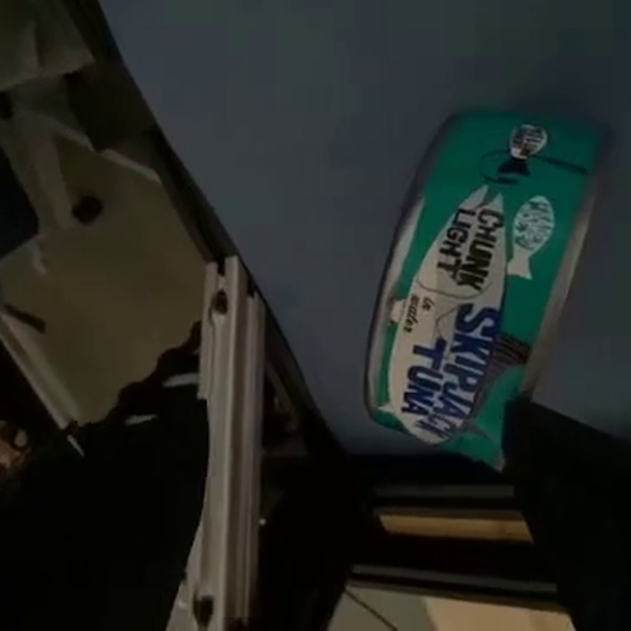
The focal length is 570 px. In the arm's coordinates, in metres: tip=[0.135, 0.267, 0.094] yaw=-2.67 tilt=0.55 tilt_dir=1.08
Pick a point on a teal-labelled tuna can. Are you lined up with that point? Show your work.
Teal-labelled tuna can: at (472, 288)
Going straight down, the gripper lands at: (481, 210)
Error right in the picture ≈ 0.011 m
Error up in the picture ≈ 0.013 m (measured in the arm's xy plane; from this camera angle, the point appears below the landing spot)
Picture right, in the arm's axes = (cos(yaw), sin(yaw)) = (cos(-2.67), sin(-2.67)) = (-0.891, -0.454)
Picture up, in the arm's axes = (-sin(yaw), cos(yaw)) = (0.454, -0.891)
Move = error right × picture right + error up × picture up = 0.011 × (-0.891, -0.454) + 0.013 × (0.454, -0.891) = (-0.004, -0.017) m
New position = tip + move = (0.135, 0.267) + (-0.004, -0.017) = (0.131, 0.250) m
Distance to move = √((-0.004)² + (-0.017)²) = 0.017 m
Lined up (within 0.02 m)? 0.017 < 0.02, so yes
